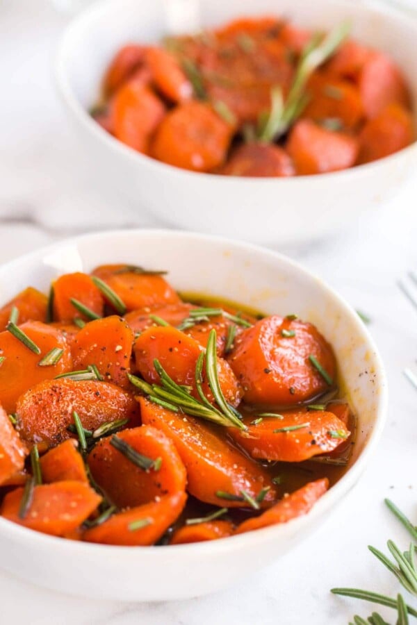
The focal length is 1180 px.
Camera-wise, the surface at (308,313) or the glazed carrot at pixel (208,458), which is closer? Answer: The glazed carrot at pixel (208,458) is closest.
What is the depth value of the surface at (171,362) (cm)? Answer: About 36.4 centimetres from the camera.
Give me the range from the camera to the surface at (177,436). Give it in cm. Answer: The surface at (177,436) sits about 34.0 centimetres away.
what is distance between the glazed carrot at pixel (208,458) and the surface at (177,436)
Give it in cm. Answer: Around 1.1 centimetres, point to point.
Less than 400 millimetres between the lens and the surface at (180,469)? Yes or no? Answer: Yes.
